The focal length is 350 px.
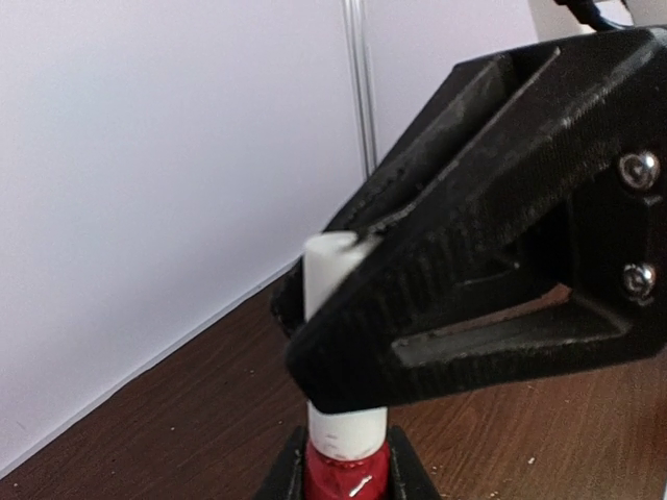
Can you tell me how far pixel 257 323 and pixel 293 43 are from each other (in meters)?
0.516

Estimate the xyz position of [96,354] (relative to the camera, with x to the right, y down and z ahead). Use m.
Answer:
(-0.389, 0.149, 0.448)

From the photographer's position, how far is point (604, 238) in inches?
2.16

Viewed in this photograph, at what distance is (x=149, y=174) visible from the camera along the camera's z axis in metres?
0.458

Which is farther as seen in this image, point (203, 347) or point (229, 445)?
point (203, 347)

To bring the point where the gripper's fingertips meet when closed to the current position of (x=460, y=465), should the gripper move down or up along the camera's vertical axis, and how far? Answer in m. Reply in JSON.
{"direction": "down", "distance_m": 0.174}

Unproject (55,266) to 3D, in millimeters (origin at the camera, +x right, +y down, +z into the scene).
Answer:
(-400, 8, 377)

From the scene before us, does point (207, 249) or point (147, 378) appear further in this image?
point (207, 249)

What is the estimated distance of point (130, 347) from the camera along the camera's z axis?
49.5 cm

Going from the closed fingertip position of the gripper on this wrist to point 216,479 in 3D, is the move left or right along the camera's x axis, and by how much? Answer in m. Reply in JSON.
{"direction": "left", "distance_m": 0.151}

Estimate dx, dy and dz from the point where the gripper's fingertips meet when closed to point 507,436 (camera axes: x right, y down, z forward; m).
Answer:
(0.192, 0.154, 0.253)

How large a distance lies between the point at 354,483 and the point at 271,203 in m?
0.620

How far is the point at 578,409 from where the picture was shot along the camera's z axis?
34.9cm

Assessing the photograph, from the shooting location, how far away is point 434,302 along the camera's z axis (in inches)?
2.02

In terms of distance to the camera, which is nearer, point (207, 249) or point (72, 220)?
point (72, 220)

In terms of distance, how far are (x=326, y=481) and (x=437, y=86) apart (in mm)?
702

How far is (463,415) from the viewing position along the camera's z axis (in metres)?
0.383

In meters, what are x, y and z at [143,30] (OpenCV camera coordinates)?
(-0.286, -0.329, 0.373)

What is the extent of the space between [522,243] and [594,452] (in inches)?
15.94

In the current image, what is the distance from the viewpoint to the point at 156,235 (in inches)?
19.38

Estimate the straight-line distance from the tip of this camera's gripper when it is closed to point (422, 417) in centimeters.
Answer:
34.1

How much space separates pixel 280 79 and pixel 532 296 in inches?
24.61

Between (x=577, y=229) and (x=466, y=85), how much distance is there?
3.8 centimetres

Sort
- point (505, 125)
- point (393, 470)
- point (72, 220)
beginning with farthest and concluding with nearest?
1. point (72, 220)
2. point (393, 470)
3. point (505, 125)

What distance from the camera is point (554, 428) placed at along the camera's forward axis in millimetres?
338

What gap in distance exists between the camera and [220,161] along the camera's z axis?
0.543m

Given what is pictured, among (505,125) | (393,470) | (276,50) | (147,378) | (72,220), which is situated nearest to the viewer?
(505,125)
